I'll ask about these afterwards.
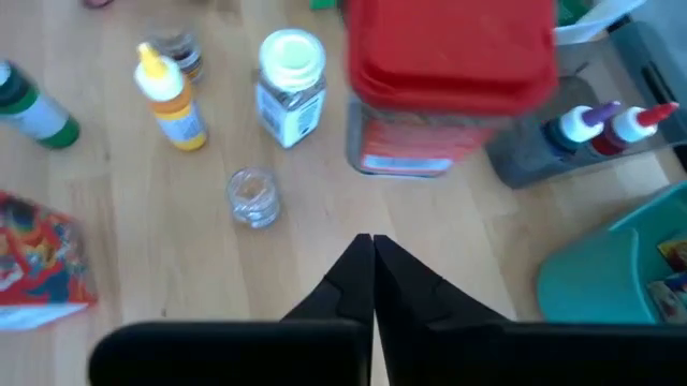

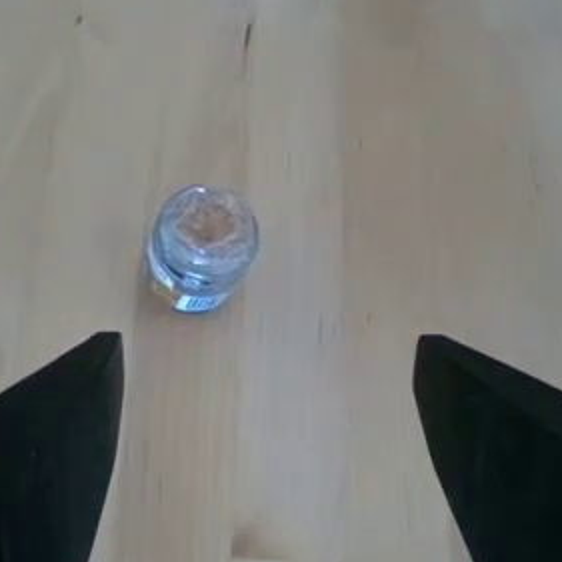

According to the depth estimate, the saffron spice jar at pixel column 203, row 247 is 23.8 centimeters from the camera.
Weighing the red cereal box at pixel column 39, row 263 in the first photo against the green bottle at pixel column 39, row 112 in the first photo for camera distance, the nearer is the red cereal box.
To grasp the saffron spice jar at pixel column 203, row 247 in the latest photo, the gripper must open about 3.9 centimeters.
